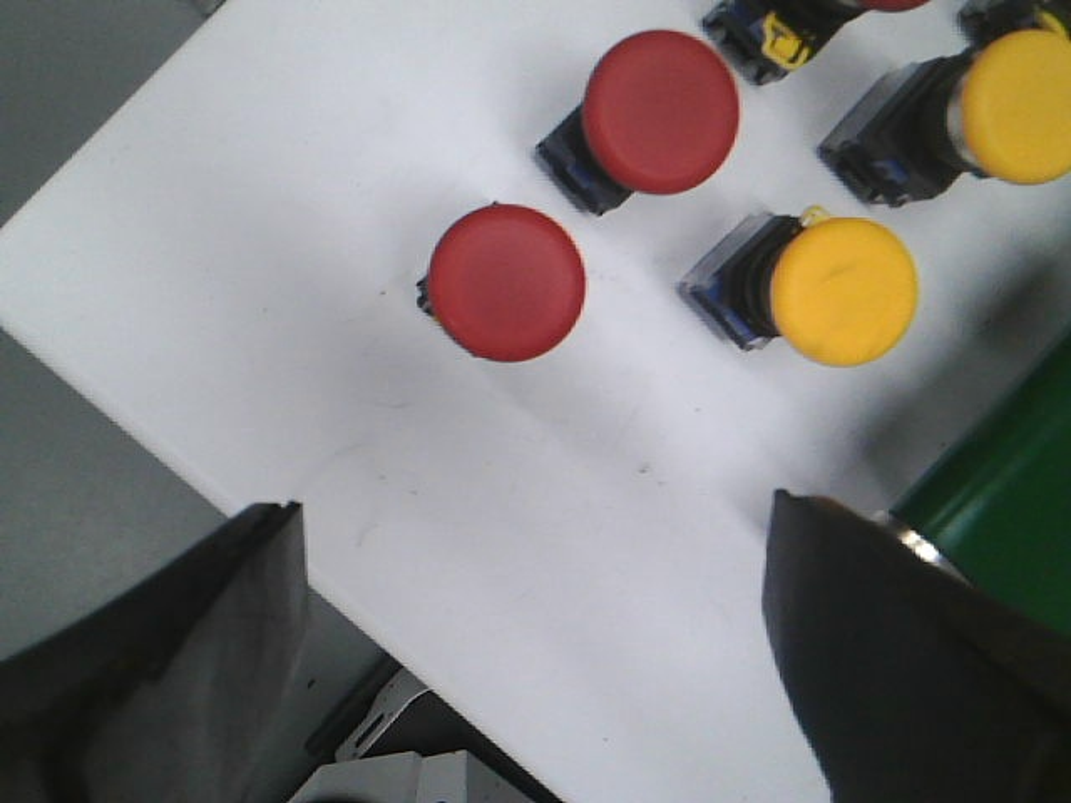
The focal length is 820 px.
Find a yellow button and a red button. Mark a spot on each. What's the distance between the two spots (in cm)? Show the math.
Yellow button: pixel (842, 285), depth ≈ 20.6 cm
Red button: pixel (507, 266), depth ≈ 19.3 cm
Gap across the image ≈ 8.3 cm
Depth gap = 20.6 − 19.3 = 1.3 cm
Distance = √(gap across the image² + depth gap²) = √(8.3² + 1.3²) = 8.4 cm
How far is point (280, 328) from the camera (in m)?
0.260
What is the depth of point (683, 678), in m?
0.296
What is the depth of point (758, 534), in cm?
29.3
